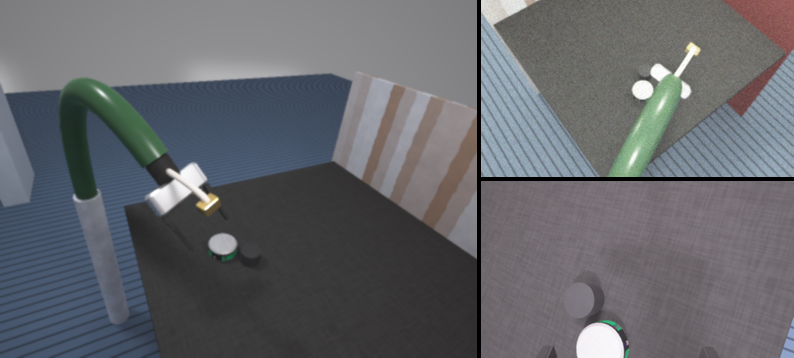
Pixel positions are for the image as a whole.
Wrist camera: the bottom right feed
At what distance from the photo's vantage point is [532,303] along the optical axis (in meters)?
0.346

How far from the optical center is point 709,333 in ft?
0.837

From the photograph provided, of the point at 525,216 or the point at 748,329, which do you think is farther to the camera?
the point at 525,216

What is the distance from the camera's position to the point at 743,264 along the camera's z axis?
0.839ft

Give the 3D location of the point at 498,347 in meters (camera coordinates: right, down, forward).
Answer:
(-0.312, 0.174, 0.355)

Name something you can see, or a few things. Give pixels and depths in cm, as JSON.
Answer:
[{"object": "can", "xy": [602, 347], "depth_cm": 25.8}]

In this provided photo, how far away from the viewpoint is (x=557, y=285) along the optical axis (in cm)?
33.6

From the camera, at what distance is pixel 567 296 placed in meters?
0.283

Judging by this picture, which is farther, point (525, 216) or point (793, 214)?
point (525, 216)

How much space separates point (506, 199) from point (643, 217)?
0.361 meters

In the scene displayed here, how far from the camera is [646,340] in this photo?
27.7 cm

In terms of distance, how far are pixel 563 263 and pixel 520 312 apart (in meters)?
0.149

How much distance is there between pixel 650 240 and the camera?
11.72 inches

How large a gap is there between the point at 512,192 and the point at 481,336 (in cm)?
35.3

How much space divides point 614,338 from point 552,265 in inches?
8.12

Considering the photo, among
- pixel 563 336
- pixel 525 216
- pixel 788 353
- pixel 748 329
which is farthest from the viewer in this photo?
pixel 788 353

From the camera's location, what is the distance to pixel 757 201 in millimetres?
263

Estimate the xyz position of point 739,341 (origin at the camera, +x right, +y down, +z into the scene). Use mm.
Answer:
(147, 103, 244)
